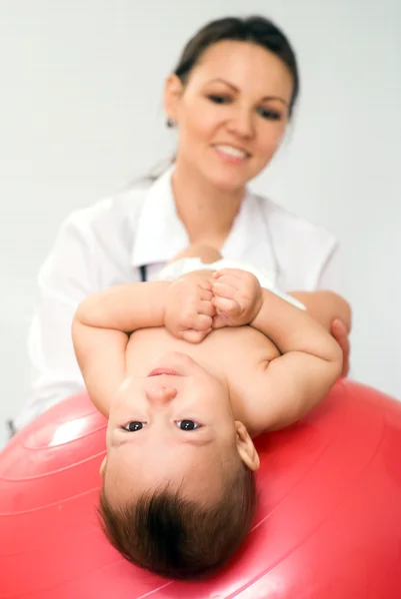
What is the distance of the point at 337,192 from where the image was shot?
2188 mm

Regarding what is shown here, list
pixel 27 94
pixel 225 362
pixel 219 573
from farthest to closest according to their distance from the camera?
pixel 27 94, pixel 225 362, pixel 219 573

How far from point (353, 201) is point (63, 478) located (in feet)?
5.18

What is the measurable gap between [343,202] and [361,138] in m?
0.21

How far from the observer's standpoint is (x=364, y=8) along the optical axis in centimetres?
214

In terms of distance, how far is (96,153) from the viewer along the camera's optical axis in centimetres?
208

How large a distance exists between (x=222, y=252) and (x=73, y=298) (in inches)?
12.7

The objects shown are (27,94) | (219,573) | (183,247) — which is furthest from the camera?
(27,94)

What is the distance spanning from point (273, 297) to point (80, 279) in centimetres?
59

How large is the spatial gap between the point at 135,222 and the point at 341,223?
92 centimetres

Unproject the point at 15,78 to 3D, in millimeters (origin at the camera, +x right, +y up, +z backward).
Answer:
(-537, 643, -2002)

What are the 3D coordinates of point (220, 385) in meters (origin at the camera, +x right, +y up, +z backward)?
(0.02, -0.10, -0.78)

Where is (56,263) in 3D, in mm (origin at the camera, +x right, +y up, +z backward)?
(-292, 74, -1397)

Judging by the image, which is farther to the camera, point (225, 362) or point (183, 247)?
point (183, 247)

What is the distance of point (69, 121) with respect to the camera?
2.05m

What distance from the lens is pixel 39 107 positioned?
2.03m

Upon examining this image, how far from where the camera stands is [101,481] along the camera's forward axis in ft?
2.61

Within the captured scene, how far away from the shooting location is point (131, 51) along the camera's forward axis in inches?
81.4

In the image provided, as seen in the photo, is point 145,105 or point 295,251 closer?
point 295,251

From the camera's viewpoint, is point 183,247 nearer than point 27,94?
Yes

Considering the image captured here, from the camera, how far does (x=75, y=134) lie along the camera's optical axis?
2055 millimetres

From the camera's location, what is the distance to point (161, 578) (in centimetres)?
70

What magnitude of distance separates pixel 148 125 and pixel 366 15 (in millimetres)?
760
